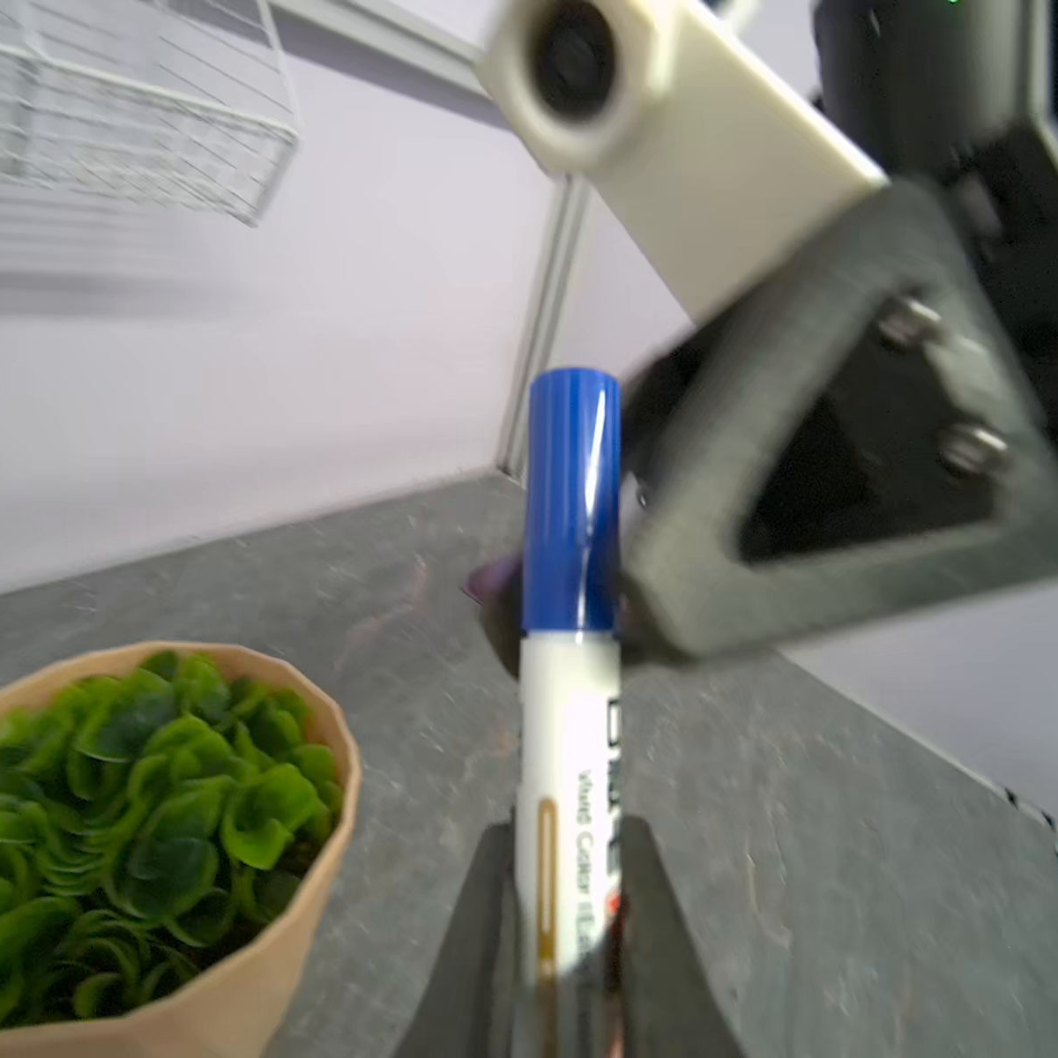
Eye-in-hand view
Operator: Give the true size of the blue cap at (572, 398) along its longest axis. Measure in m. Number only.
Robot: 0.033
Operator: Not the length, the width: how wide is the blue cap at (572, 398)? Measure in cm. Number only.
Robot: 1.2
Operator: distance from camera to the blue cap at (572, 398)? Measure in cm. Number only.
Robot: 8.2
